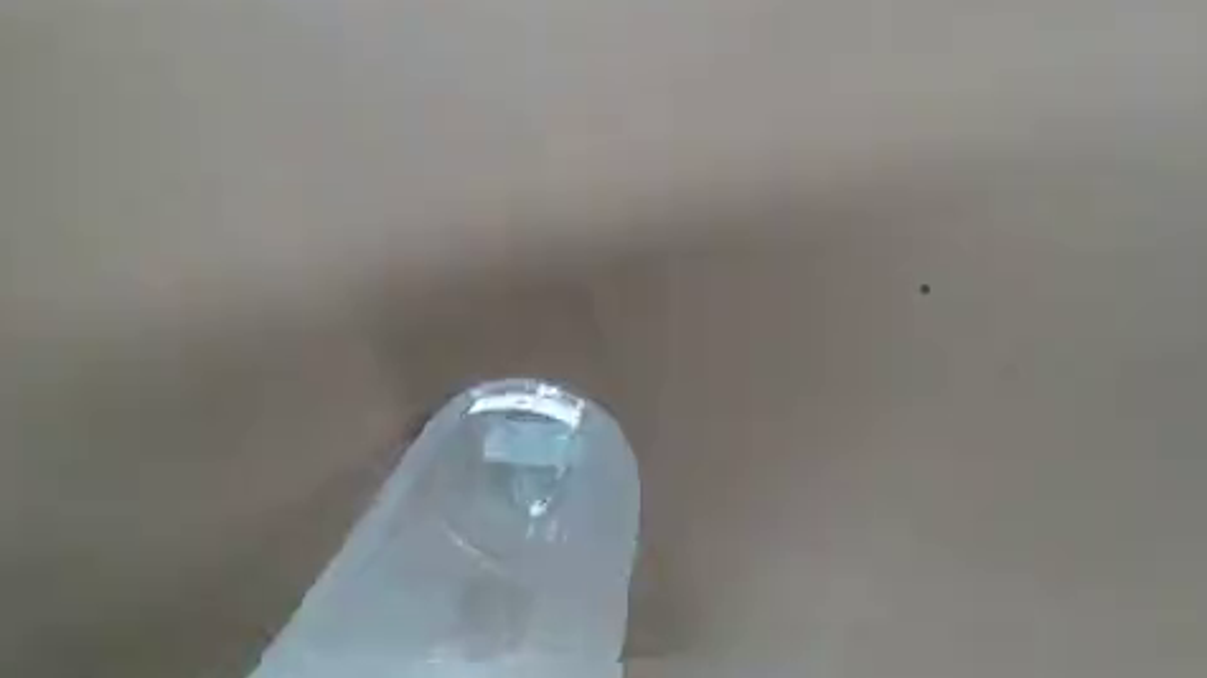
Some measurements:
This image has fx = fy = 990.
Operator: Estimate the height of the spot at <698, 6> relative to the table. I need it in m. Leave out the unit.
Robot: 0.000
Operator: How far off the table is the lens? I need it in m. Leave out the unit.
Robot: 0.355
